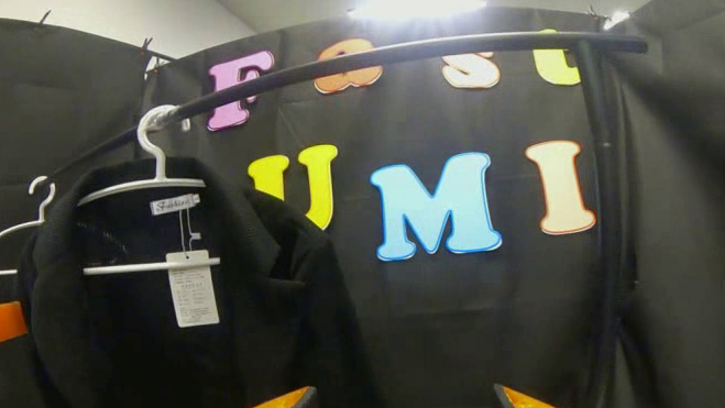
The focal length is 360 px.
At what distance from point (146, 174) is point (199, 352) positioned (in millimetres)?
236

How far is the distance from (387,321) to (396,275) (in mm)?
158

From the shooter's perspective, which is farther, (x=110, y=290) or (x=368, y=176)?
(x=368, y=176)

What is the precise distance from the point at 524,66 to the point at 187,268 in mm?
1184

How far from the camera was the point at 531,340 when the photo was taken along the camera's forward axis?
2.860ft

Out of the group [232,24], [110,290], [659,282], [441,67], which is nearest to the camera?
[110,290]

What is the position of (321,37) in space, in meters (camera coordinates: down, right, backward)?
(-0.739, -0.177, -1.233)

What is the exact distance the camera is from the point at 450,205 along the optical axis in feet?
3.277

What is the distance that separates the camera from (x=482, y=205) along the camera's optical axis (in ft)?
3.208

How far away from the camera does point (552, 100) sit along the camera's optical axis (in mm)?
991

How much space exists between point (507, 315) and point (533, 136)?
62.4 centimetres

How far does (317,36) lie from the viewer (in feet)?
4.063

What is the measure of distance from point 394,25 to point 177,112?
1118 mm

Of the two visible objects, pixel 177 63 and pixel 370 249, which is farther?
pixel 177 63

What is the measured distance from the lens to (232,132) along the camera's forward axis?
1.222 metres

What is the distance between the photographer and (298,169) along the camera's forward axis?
113.1 centimetres

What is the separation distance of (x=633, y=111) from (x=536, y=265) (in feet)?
2.204

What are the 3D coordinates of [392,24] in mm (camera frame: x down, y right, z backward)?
(-786, 87, -1187)

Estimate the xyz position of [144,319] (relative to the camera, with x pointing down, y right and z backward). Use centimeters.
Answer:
(13.9, -25.9, -33.1)

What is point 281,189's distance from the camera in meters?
1.136

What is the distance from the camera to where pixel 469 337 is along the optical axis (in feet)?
2.990

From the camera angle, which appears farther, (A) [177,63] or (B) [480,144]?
(A) [177,63]

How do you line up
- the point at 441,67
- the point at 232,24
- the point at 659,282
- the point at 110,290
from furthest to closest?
the point at 232,24, the point at 441,67, the point at 659,282, the point at 110,290
